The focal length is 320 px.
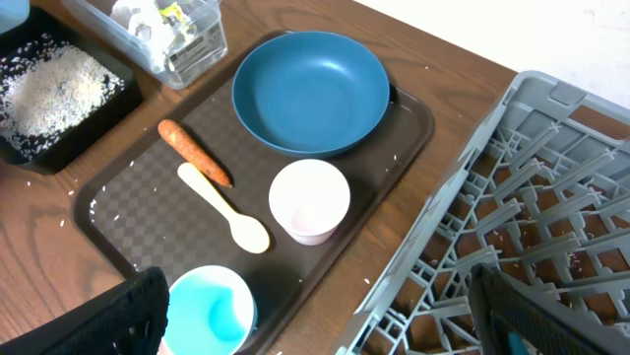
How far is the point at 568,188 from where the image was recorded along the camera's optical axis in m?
0.377

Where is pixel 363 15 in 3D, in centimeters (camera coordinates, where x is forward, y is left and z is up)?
(53.8, -8.8, 27.1)

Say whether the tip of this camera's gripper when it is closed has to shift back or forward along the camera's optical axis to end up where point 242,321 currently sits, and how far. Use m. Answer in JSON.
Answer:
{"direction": "forward", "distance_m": 0.224}

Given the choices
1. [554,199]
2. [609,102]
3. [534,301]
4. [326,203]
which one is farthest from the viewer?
[554,199]

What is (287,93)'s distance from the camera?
0.460m

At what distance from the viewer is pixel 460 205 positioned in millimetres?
374

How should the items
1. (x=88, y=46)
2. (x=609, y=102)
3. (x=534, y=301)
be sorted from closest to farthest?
(x=534, y=301), (x=609, y=102), (x=88, y=46)

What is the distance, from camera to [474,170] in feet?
1.303

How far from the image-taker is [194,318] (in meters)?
0.287

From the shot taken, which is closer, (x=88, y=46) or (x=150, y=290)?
(x=150, y=290)

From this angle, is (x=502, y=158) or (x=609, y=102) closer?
(x=609, y=102)

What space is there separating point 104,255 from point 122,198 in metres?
0.071

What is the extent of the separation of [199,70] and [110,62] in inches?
5.26

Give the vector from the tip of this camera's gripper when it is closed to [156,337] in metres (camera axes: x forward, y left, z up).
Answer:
(-0.005, 0.044, -0.011)

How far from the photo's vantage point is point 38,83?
0.481m

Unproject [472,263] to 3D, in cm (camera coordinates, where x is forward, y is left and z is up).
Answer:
(32.7, -16.6, -9.0)

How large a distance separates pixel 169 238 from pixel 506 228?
0.389m

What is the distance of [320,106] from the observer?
449 mm

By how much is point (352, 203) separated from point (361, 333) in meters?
0.172

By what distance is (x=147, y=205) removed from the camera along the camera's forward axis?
0.390 metres

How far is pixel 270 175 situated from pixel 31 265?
290 mm

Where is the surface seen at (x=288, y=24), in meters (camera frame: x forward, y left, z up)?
(0.532, 0.038, 0.253)

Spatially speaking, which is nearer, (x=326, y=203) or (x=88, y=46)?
(x=326, y=203)

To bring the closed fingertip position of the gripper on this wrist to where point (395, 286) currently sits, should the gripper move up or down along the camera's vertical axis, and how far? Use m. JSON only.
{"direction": "down", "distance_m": 0.053}

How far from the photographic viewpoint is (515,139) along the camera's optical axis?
409 millimetres

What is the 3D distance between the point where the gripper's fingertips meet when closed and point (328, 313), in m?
0.265

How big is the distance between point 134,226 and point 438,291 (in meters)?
0.353
